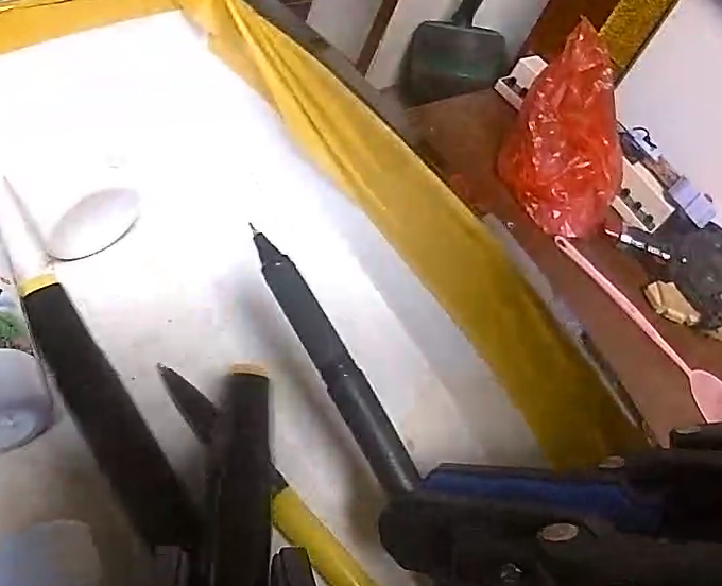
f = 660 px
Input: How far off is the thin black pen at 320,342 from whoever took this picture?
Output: Close to 6.5 inches.
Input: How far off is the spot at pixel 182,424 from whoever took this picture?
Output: Close to 6.6 inches.
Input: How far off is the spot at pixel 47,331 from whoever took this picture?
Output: Close to 6.2 inches.
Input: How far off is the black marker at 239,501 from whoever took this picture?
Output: Close to 5.2 inches.
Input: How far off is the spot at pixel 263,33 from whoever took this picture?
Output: Close to 8.7 inches.
